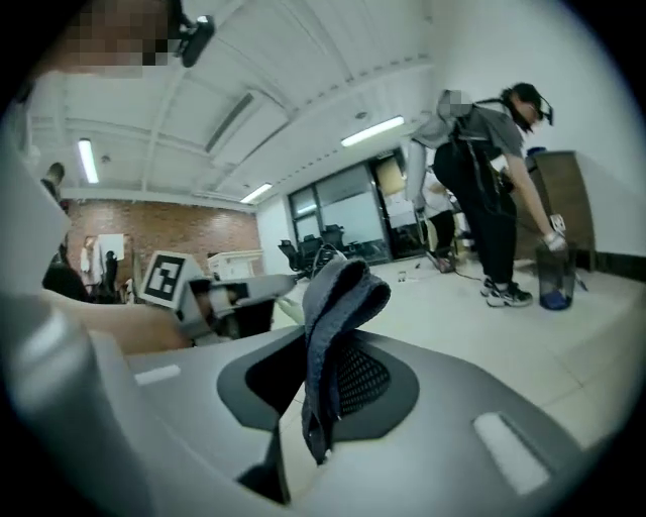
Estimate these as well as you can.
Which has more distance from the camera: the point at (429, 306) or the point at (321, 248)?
point at (321, 248)
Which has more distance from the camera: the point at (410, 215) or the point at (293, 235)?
point at (293, 235)
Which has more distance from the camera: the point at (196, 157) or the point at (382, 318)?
point at (196, 157)
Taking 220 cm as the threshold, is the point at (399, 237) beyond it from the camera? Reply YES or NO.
YES
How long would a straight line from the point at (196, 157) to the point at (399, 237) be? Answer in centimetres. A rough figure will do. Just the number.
446
